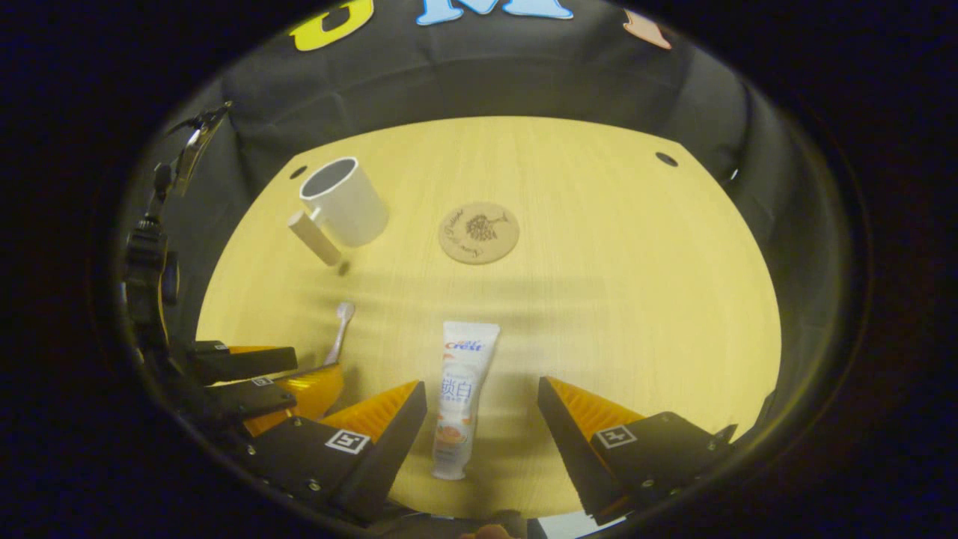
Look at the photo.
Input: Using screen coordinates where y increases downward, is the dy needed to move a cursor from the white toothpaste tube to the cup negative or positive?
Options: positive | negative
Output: negative
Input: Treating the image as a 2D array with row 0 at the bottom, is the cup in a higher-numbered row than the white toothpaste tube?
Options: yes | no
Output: yes
